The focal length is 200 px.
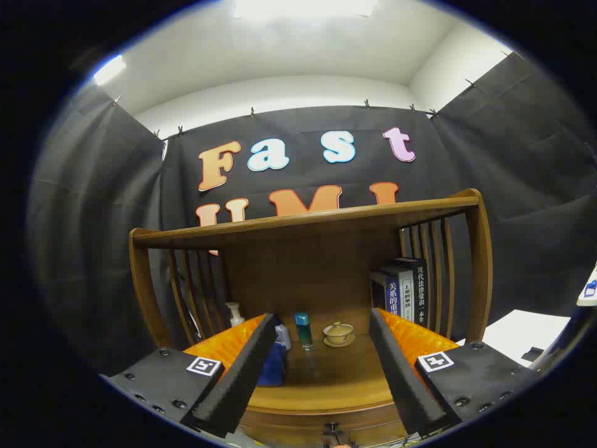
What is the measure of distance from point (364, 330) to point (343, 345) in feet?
0.371

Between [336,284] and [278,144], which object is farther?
[278,144]

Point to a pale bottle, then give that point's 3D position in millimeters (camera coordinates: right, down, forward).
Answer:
[234, 313], at (-187, 283, 504)

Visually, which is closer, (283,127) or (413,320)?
(413,320)

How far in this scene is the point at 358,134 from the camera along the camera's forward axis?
1.114 m

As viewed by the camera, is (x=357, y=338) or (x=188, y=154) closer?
(x=357, y=338)

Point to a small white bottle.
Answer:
[282,335]

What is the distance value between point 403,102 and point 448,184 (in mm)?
943

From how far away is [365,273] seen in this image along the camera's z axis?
1.854 feet

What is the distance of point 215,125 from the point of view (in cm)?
115.7

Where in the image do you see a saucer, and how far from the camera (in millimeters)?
[339, 343], 462 millimeters

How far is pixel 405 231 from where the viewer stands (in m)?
0.539

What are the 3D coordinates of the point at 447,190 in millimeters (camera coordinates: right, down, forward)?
(926, -261, 1018)

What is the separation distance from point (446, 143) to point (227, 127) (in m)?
1.550

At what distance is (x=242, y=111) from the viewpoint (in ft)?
4.065

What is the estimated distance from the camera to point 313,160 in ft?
3.497

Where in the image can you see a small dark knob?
(333, 429)

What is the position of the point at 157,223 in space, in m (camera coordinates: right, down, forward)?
(-0.831, -0.017, 0.985)

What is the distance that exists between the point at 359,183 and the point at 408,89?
1444mm

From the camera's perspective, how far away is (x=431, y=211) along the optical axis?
0.827 feet

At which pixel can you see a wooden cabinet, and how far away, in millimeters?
(316, 273), 578 millimeters

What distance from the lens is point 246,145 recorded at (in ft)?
3.602
